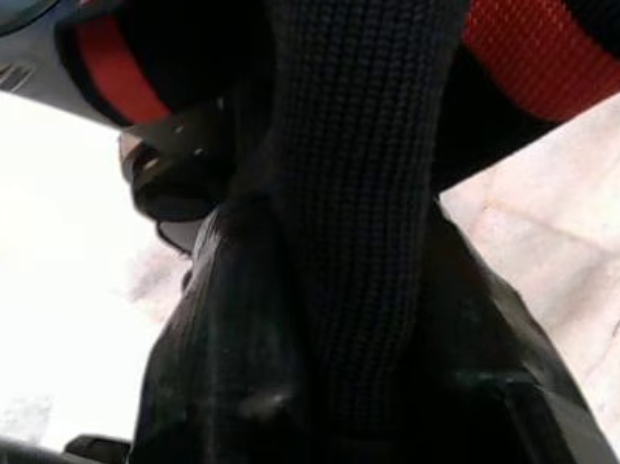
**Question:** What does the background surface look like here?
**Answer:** It's a pale, whitish to pinkish surface with a few faint lines, overexposed on the left.

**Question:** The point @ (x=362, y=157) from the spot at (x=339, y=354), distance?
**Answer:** Approximately 0.8 inches.

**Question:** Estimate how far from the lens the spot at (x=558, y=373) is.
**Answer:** Approximately 2.6 inches.

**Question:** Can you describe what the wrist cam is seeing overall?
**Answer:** A dark ribbed knit fabric hangs down the middle of the view, between two dark gripper-like shapes at the bottom. Black material with red bands shows in the upper left and upper right. The background is pale and blown out on the left, with faint lines on the right.

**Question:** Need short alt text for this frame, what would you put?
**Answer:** Close-up of dark ribbed knit fabric at a gripper

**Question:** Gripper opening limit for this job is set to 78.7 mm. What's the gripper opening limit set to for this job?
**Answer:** 78.7 mm

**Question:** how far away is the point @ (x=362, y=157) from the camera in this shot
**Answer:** Approximately 2.3 inches.

